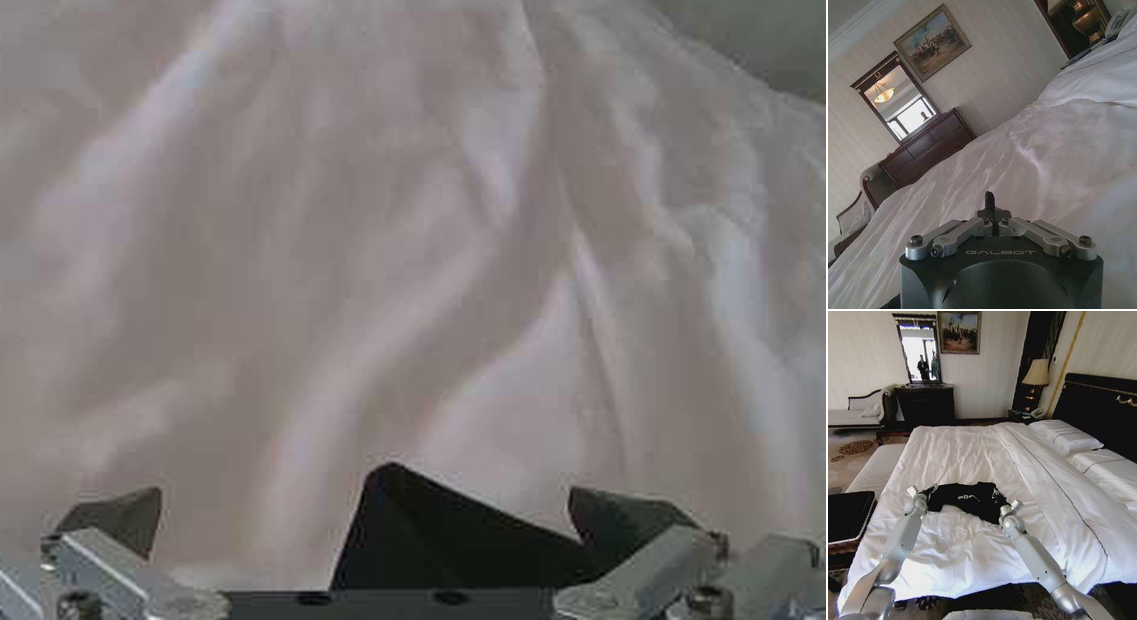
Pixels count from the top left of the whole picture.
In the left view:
**What's the distance to point x=5, y=130 from the camera position (centimetres)? Just the number.**
31.6

**How far from the camera would you say point x=635, y=159 is (centimetres)? Just the number.**
65.1

**whether point x=367, y=125 is farther from the viewer than point x=116, y=257
Answer yes or no.**
yes

**I'm checking: point x=278, y=542 further than 10 centimetres from the camera? Answer yes or no.**
yes

**Distance of point x=75, y=75 relative to point x=116, y=257 (centimetres)? Just the number.**
11.1

**Please verify whether the lens is less than 50 centimetres from point x=293, y=426. Answer yes or no.**
yes

**What's the z-distance of point x=75, y=75 from the camera (centimetres)? Just the number.**
36.7

